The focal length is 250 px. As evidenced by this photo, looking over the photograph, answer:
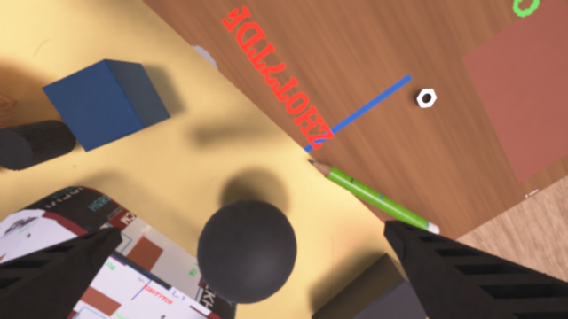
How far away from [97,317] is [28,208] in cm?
11.0

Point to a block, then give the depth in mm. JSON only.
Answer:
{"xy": [375, 295], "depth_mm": 166}

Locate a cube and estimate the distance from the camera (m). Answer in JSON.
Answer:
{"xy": [106, 102], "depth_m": 0.112}

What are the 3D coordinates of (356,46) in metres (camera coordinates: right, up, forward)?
(0.041, 0.064, 0.140)

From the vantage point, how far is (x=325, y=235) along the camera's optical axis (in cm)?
17.7

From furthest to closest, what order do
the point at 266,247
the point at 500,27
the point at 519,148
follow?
1. the point at 519,148
2. the point at 500,27
3. the point at 266,247

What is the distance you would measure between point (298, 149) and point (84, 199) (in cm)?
13.2

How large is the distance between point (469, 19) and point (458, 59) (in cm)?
2.1

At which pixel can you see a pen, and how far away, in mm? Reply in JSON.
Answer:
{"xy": [373, 196], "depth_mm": 159}

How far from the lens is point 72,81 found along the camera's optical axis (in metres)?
0.109

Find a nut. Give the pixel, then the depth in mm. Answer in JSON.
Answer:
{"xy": [429, 99], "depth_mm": 148}

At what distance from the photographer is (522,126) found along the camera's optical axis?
15.9 centimetres

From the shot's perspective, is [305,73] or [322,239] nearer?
[305,73]

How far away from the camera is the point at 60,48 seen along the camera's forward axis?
0.439 feet

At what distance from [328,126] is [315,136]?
0.010 metres

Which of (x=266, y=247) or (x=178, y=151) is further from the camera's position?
(x=178, y=151)

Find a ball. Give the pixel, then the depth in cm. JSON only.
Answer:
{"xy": [247, 251], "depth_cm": 11.7}

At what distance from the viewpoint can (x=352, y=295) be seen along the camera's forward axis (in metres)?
0.180

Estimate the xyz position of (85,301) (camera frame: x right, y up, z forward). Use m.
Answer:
(-0.146, -0.105, 0.182)

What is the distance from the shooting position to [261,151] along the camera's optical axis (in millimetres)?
156

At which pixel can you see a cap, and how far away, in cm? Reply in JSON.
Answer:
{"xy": [35, 143], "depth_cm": 12.4}

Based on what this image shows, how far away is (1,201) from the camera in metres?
0.159

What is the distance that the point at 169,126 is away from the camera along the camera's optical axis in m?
0.149
